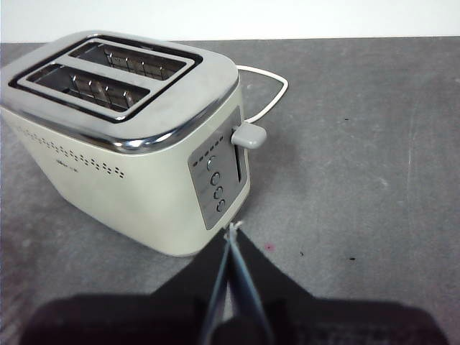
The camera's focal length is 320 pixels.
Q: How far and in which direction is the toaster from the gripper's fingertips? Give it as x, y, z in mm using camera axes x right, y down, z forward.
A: -81, -64, 116
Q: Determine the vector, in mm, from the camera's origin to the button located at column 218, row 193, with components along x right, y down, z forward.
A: -18, 22, 324
